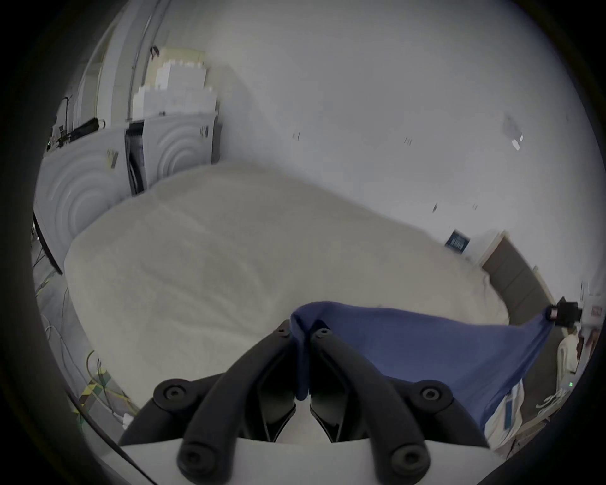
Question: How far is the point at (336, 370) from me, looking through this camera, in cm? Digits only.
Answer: 6.2

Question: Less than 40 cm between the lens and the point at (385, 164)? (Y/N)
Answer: N

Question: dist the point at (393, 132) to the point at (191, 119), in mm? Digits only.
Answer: 1191

